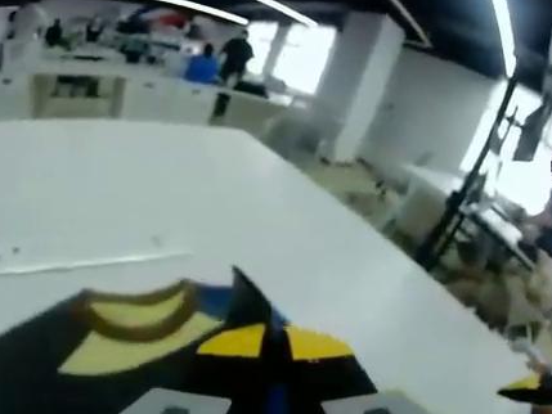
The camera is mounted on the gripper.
Input: What depth does the camera see point <229, 181> at? Measure in cm. A rough figure will do. Digits only.
Output: 58
Input: How much distance separates the camera from point <435, 70>? Measure in cm. A rough figure will do. Digits only.
Output: 378
Input: Looking at this photo, is point <330, 184> or point <166, 367> farther from where the picture was taken?
Output: point <330, 184>
Input: Point <435, 70> is how far from point <229, 181>? Measure in cm. A rough figure will do. Digits only.
Output: 492
Input: I'd like the distance from the camera to point <362, 355>. Measure in cm. A rough figure will do. Digits only.
Output: 29
Input: Which has the larger distance to the camera, point <178, 307> or point <414, 102>?
Output: point <414, 102>
